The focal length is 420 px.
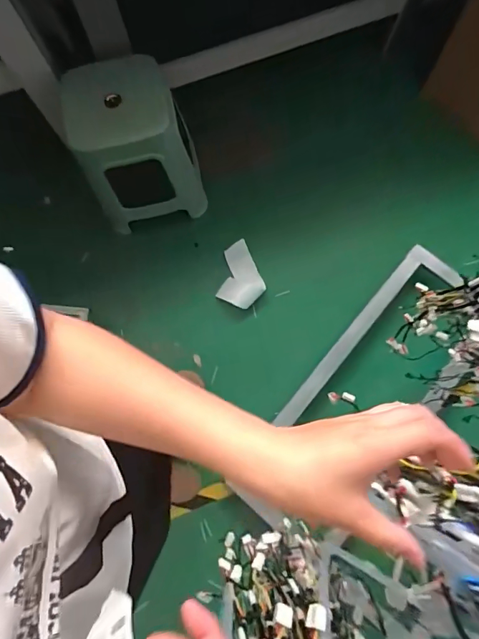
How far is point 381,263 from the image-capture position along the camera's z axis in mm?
2186

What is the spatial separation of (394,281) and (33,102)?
1.227 metres

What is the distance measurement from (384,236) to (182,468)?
146.7cm

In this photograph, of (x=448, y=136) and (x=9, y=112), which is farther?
(x=448, y=136)

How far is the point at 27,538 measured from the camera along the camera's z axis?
0.272 m

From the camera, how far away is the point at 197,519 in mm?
1281

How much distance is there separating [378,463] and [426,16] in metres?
1.691

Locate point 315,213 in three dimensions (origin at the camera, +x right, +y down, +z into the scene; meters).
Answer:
(0.426, -0.603, 2.279)

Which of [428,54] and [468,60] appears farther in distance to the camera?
[428,54]

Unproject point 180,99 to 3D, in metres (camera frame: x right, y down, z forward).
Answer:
(-0.208, -0.780, 1.399)

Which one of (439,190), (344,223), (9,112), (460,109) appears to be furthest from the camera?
(344,223)

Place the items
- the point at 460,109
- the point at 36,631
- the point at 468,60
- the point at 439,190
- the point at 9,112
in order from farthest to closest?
the point at 439,190 → the point at 460,109 → the point at 468,60 → the point at 9,112 → the point at 36,631

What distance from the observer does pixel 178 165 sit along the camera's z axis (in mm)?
1126

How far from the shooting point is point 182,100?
141.8 centimetres

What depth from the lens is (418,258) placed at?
1.302 meters

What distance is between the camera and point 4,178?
1404 millimetres

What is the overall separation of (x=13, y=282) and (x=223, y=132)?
1565 millimetres

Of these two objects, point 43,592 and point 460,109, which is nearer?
point 43,592

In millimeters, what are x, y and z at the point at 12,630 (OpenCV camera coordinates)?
(-128, 173, 256)

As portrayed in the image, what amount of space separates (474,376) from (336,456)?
769 mm

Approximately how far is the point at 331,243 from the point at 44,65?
165.8 cm

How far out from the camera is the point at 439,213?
1.771 metres

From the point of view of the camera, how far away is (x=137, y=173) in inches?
45.19
